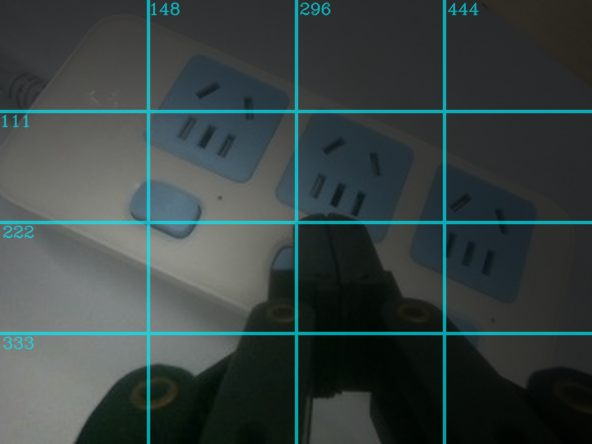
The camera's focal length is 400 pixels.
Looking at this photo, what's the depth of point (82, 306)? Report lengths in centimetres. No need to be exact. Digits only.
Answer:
13
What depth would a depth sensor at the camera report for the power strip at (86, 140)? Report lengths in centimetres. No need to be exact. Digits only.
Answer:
11
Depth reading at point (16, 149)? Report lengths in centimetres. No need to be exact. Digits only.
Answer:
11
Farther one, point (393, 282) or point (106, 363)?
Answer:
point (106, 363)
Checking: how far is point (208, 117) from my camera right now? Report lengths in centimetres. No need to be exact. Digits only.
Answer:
12
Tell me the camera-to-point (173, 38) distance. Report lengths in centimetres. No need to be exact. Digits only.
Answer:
13
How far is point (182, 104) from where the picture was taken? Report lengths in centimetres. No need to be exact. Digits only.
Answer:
12
